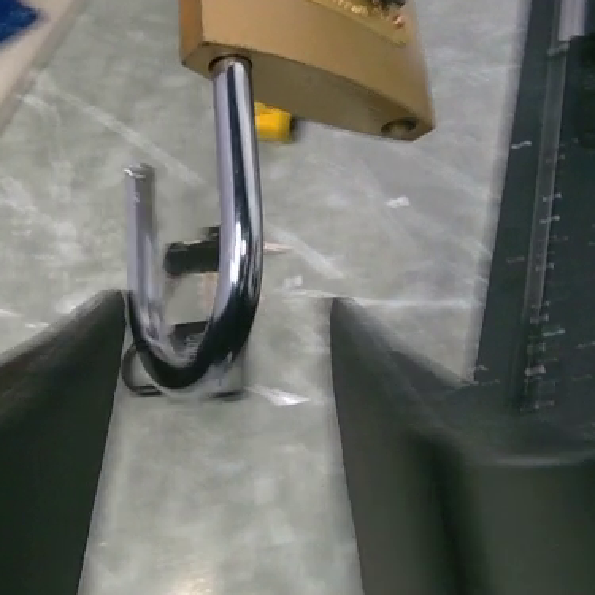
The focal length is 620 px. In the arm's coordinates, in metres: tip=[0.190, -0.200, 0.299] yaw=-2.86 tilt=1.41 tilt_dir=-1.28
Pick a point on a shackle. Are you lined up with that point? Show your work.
Shackle: at (222, 249)
Going straight down, the gripper lands at: (287, 489)
Gap right in the picture: about 0.005 m (measured parallel to the ground, though from here the point appears left of the landing spot)
Gap up in the picture: about -0.007 m (measured parallel to the ground, though from here the point appears above the landing spot)
Picture right, in the arm's axes = (cos(yaw), sin(yaw)) = (cos(-2.86), sin(-2.86)) = (-0.961, -0.278)
Picture up, in the arm's axes = (-sin(yaw), cos(yaw)) = (0.278, -0.961)
Move = gap right * picture right + gap up * picture up = 0.005 * (-0.961, -0.278) + (-0.007) * (0.278, -0.961) = (-0.007, 0.005) m
New position = tip + move = (0.190, -0.200) + (-0.007, 0.005) = (0.183, -0.195) m
Length of the move = sqrt((-0.007)^2 + 0.005^2) = 0.009 m
Lined up (within 0.02 m)? 0.009 < 0.02, so yes
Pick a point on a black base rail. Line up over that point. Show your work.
Black base rail: at (571, 218)
Going straight down, the gripper lands at: (287, 489)
Gap right in the picture: about 0.220 m
Gap up in the picture: about 0.190 m
Picture right, in the arm's axes = (cos(yaw), sin(yaw)) = (cos(-2.86), sin(-2.86)) = (-0.961, -0.278)
Picture up, in the arm's axes = (-sin(yaw), cos(yaw)) = (0.278, -0.961)
Move = gap right * picture right + gap up * picture up = 0.220 * (-0.961, -0.278) + 0.190 * (0.278, -0.961) = (-0.159, -0.244) m
New position = tip + move = (0.190, -0.200) + (-0.159, -0.244) = (0.031, -0.444) m
Length of the move = sqrt((-0.159)^2 + (-0.244)^2) = 0.291 m
Already lined up (within 0.02 m)? 0.291 >= 0.02, so no
